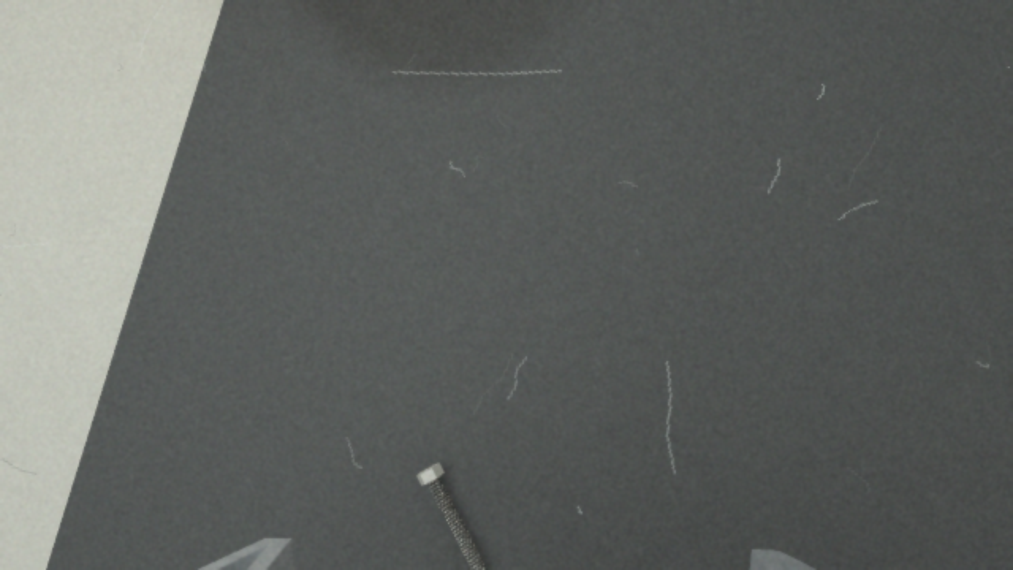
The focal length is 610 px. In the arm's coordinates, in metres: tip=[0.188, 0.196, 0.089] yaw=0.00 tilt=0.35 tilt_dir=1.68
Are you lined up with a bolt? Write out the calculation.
Bolt: at (451, 515)
Spot straight below the gripper: (529, 481)
Error right in the image ≈ -0.021 m
Error up in the image ≈ -0.009 m
Image right, in the arm's axes = (cos(yaw), sin(yaw)) = (cos(0.00), sin(0.00)) = (1.000, 0.000)
Image up, in the arm's axes = (-sin(yaw), cos(yaw)) = (0.000, 1.000)
Move = error right * image right + error up * image up = -0.021 * (1.000, 0.000) + (-0.009) * (0.000, 1.000) = (-0.021, -0.009) m
Goal = tip + move = (0.188, 0.196) + (-0.021, -0.009) = (0.167, 0.187) m
Length of the move = sqrt((-0.021)^2 + (-0.009)^2) = 0.023 m
Lined up (within 0.02 m)? 0.023 >= 0.02, so no
